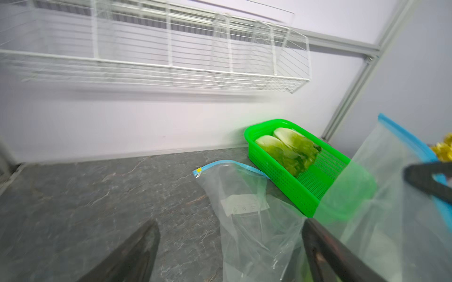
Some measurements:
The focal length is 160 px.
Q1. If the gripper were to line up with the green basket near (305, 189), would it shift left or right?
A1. Right

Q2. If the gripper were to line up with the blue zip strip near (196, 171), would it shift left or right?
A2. Left

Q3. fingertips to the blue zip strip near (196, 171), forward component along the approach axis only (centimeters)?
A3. ~34.6 cm

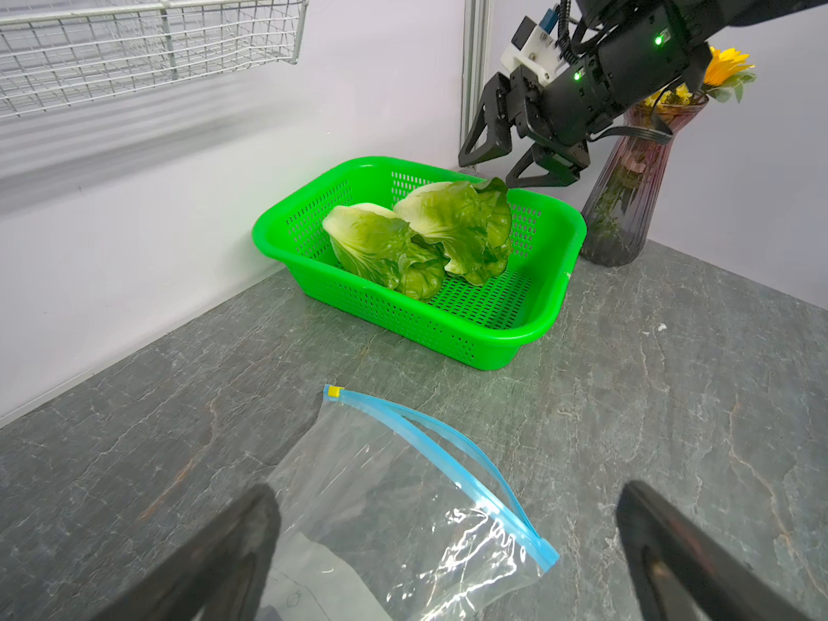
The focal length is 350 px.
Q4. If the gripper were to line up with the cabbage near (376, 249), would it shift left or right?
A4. Left

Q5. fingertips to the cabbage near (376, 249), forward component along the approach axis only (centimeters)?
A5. ~32.9 cm

